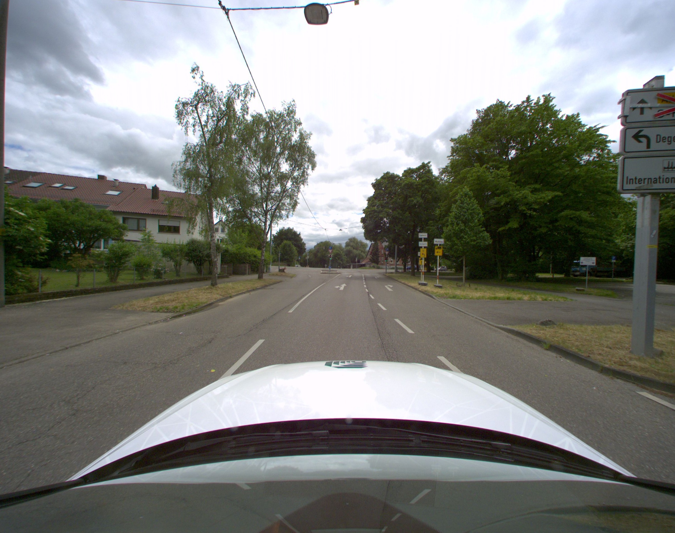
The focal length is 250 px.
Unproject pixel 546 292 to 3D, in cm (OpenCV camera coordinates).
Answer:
(1243, 165, 1535)

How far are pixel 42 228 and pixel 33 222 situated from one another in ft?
2.20

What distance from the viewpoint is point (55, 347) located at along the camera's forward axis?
15.7 feet

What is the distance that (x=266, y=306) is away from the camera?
30.5 feet

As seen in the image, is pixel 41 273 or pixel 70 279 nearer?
pixel 41 273

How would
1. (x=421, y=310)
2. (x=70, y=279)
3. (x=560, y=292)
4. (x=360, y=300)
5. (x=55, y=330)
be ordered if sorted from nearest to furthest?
(x=55, y=330), (x=421, y=310), (x=360, y=300), (x=70, y=279), (x=560, y=292)

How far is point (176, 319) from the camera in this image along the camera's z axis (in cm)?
734

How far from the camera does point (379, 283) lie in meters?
21.4

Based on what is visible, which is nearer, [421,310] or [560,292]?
[421,310]

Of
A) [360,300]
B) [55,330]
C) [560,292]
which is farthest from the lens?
[560,292]

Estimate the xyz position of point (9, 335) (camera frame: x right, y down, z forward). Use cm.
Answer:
(-689, 144, 523)

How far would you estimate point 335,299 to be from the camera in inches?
443

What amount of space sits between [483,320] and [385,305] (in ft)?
11.2

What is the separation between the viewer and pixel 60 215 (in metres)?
14.8

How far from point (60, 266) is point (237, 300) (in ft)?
47.9

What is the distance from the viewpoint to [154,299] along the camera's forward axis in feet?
32.4

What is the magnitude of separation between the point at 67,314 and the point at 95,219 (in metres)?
13.0

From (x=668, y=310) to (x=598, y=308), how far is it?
2.24 meters

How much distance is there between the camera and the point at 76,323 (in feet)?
21.3

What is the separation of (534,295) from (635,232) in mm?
35252

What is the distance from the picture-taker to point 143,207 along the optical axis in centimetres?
2636

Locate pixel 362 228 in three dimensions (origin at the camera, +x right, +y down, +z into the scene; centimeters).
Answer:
(256, -453, 3143)

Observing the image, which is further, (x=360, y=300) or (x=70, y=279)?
(x=70, y=279)
